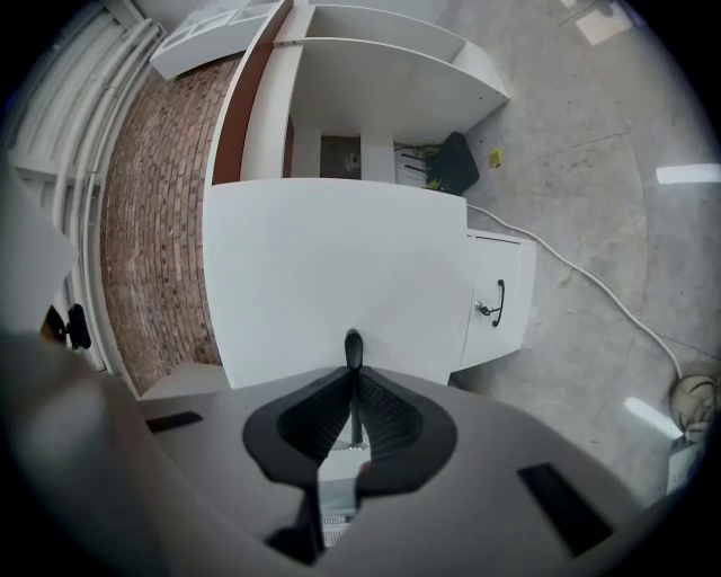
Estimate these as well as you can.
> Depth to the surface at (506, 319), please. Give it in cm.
36.5 centimetres
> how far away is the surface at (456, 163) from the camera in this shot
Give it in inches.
23.3 inches
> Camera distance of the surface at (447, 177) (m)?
0.669 metres
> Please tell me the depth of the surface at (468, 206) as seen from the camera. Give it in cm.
62.6 centimetres
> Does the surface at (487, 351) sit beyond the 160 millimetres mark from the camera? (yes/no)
yes
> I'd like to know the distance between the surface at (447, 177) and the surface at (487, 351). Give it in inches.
29.5 inches
